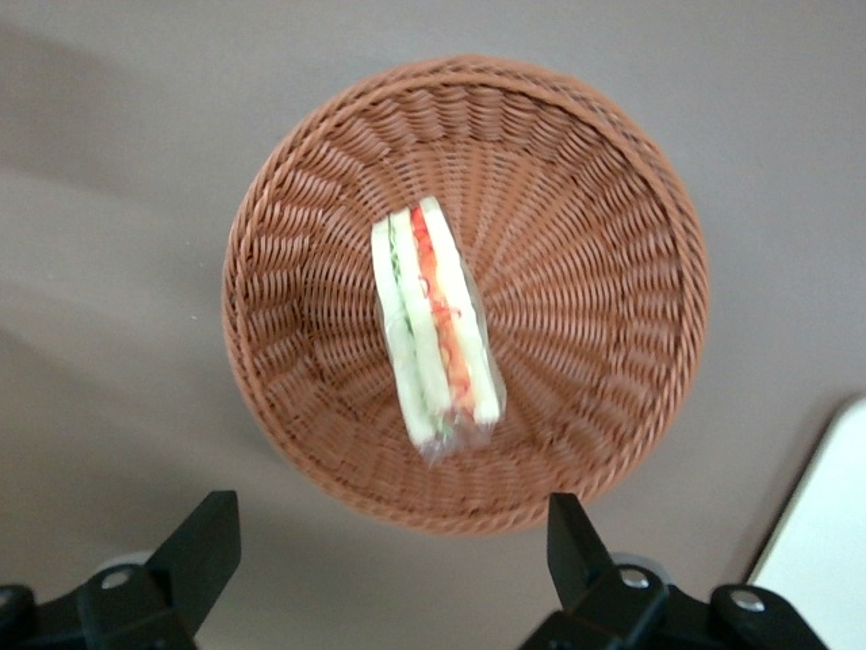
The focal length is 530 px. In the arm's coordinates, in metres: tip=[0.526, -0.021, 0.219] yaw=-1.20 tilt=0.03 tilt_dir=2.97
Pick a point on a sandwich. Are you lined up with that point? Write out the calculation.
Sandwich: pixel (433, 327)
Spot straight below the gripper: (413, 402)
Error right in the image: about 0.010 m
Error up in the image: about 0.034 m
Image right, in the arm's axes = (cos(yaw), sin(yaw)) = (cos(-1.20), sin(-1.20)) = (0.362, -0.932)
Image up, in the arm's axes = (-sin(yaw), cos(yaw)) = (0.932, 0.362)
Move = error right * image right + error up * image up = 0.010 * (0.362, -0.932) + 0.034 * (0.932, 0.362) = (0.035, 0.003) m
New position = tip + move = (0.526, -0.021) + (0.035, 0.003) = (0.561, -0.018) m
Distance to move = sqrt(0.035^2 + 0.003^2) = 0.035 m
Lined up (within 0.02 m)? 0.035 >= 0.02, so no
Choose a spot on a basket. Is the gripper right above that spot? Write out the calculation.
Basket: pixel (610, 205)
Spot straight below the gripper: (413, 402)
Error right in the image: about 0.121 m
Error up in the image: about 0.097 m
Image right, in the arm's axes = (cos(yaw), sin(yaw)) = (cos(-1.20), sin(-1.20)) = (0.362, -0.932)
Image up, in the arm's axes = (-sin(yaw), cos(yaw)) = (0.932, 0.362)
Move = error right * image right + error up * image up = 0.121 * (0.362, -0.932) + 0.097 * (0.932, 0.362) = (0.134, -0.078) m
New position = tip + move = (0.526, -0.021) + (0.134, -0.078) = (0.660, -0.099) m
Distance to move = sqrt(0.134^2 + (-0.078)^2) = 0.155 m
Lined up (within 0.02 m)? 0.155 >= 0.02, so no
